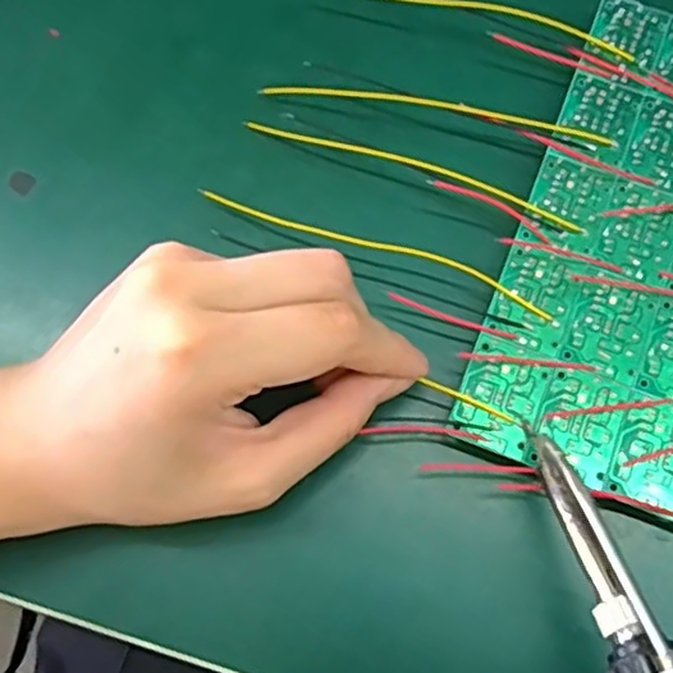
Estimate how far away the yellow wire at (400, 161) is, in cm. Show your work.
Opposite edges: (245, 123), (582, 231)
True size ≈ 12.6 cm
Size in the image = √((582 − 245)² + (231 − 123)²) = 354 px
Focal length ≈ 770 px
Depth = focal length × true size / size in the image = 770 × 12.6 / 354 = 27.4 cm
